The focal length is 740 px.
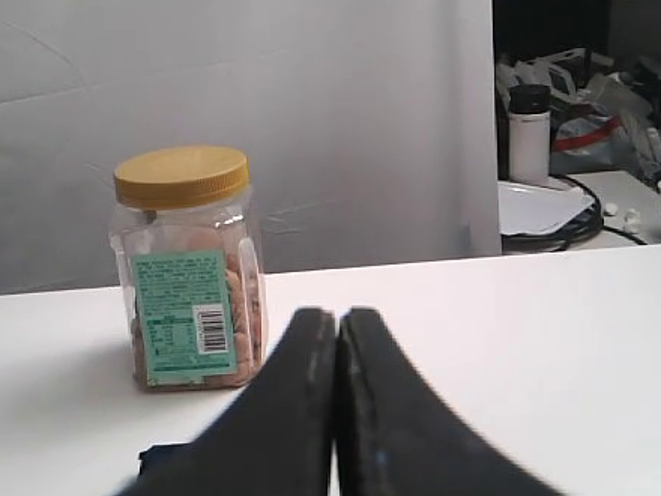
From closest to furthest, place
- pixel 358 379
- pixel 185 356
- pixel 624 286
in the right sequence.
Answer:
pixel 358 379, pixel 185 356, pixel 624 286

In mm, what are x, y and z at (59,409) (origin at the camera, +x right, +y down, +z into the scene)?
(-195, 115, 546)

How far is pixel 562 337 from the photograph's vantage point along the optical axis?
60.2 cm

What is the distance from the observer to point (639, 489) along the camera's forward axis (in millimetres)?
443

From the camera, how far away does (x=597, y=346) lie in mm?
587

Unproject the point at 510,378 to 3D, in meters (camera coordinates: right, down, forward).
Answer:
(0.132, 0.095, 0.554)

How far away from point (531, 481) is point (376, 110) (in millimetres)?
888

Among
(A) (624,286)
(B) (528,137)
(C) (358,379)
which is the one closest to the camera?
(C) (358,379)

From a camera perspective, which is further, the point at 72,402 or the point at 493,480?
the point at 72,402

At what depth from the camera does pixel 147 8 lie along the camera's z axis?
884 millimetres

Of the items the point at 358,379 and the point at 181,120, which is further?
the point at 181,120

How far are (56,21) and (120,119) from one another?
13.9 cm

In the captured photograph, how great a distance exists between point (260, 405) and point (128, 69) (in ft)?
2.94

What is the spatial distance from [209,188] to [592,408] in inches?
11.89

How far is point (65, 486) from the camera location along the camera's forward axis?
1.531ft

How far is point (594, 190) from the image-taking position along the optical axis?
1.58 metres

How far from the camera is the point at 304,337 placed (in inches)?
4.13

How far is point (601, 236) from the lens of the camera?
132.4 centimetres

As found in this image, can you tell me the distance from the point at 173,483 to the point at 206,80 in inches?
35.16

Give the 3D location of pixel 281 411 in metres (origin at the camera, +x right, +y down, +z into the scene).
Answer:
(-0.005, 0.018, 0.084)

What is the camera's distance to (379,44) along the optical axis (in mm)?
902

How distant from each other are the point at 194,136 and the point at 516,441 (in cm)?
60.7
